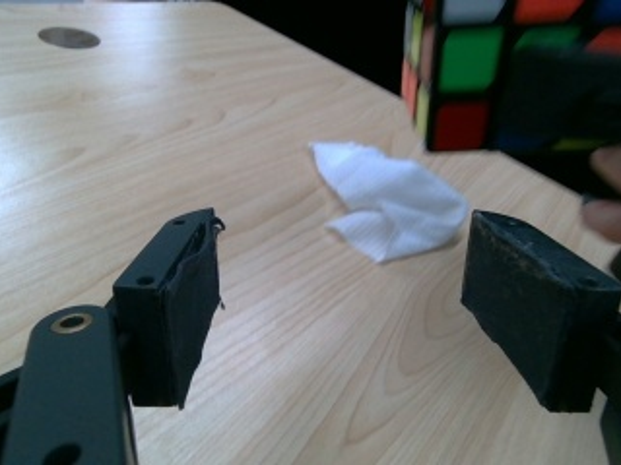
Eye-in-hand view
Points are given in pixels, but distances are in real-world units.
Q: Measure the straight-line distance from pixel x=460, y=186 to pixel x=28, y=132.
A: 31.4 cm
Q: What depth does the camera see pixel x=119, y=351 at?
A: 6.5 cm
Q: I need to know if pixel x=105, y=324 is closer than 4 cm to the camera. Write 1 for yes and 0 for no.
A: 0
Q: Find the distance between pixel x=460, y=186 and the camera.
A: 34.9 cm
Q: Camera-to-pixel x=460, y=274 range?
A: 26.2 cm
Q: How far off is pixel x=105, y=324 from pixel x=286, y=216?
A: 19.4 cm
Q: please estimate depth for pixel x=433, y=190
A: 27.7 cm
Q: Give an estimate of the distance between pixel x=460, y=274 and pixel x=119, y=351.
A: 23.2 cm
